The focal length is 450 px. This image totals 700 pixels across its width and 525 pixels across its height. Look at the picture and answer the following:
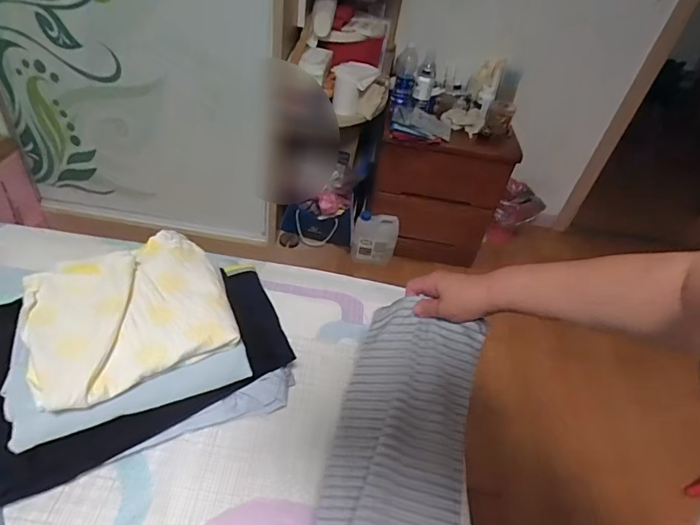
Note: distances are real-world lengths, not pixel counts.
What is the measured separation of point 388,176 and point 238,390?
1.047m

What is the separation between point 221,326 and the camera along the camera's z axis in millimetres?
567

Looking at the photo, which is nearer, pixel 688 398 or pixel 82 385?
pixel 82 385

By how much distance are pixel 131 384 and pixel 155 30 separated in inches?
44.14

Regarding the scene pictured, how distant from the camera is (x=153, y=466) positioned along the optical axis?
0.561 m

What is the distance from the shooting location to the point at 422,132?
1402 millimetres

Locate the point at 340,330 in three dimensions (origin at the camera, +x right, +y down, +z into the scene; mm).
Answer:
(-16, 115, 762)

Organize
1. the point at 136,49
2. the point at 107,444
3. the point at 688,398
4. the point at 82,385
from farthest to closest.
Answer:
the point at 688,398
the point at 136,49
the point at 107,444
the point at 82,385

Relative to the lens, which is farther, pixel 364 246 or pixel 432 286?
pixel 364 246

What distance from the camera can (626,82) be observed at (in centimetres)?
155.5

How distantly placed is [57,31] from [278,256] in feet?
2.896

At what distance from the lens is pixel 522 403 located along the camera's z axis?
151.4cm

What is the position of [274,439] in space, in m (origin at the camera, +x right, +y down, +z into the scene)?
(-0.103, 0.240, 0.611)

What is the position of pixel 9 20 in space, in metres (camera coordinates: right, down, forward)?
(-0.900, -0.639, 1.188)

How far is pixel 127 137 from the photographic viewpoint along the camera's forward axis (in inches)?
55.47

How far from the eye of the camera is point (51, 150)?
1.441 m

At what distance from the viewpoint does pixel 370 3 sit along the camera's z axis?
152.1 cm

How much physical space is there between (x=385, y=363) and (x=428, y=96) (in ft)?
3.955

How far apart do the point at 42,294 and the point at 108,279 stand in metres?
0.072

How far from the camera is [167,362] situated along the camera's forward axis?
0.533m

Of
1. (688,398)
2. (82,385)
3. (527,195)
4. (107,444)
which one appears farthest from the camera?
(527,195)

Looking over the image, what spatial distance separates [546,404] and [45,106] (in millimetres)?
1848

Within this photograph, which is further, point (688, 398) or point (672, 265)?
point (688, 398)
